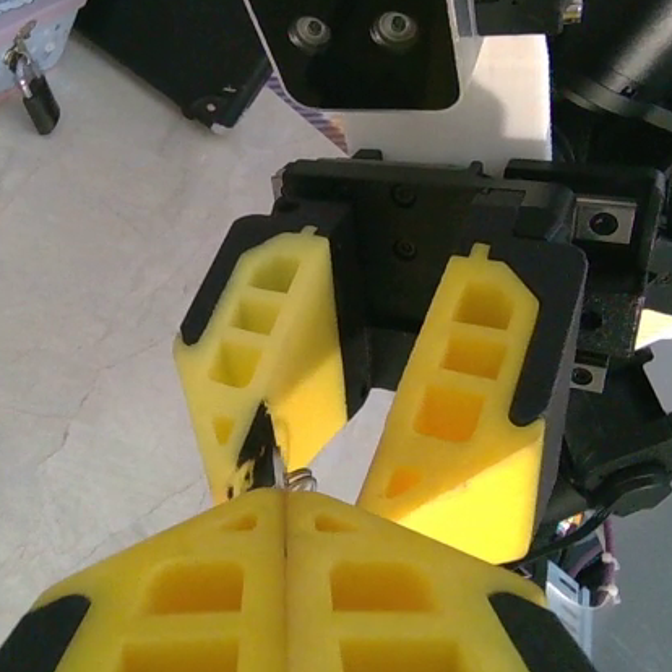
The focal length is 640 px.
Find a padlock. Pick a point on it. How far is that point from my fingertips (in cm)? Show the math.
Where the fingertips would meet: at (286, 527), depth ≈ 9.3 cm
Padlock: at (33, 80), depth ≈ 43.3 cm
Ahead = object depth − fingertip depth = 43.3 − 9.3 = 34.0 cm
Right of the fingertips ≈ -17.0 cm
Down from the fingertips ≈ -17.6 cm
Straight-line distance = √(ahead² + right² + down²) = √(34.0² + (-17.0)² + (-17.6)²) = 41.9 cm
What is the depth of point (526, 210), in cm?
13.3
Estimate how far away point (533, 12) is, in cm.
11.6
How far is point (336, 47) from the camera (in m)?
0.131
